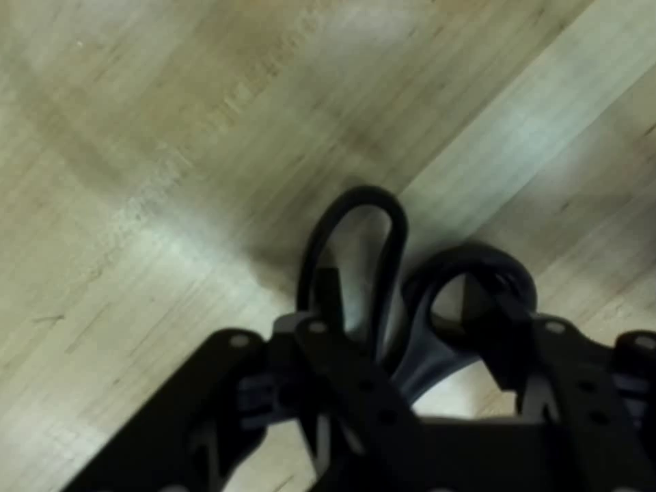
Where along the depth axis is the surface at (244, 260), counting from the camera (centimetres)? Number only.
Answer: 16.8
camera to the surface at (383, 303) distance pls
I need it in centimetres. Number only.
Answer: 16.6
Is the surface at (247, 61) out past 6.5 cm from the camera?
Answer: yes
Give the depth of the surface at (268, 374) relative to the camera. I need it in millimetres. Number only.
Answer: 114
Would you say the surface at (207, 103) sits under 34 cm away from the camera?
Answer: yes
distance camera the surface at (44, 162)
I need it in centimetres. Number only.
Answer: 15.8
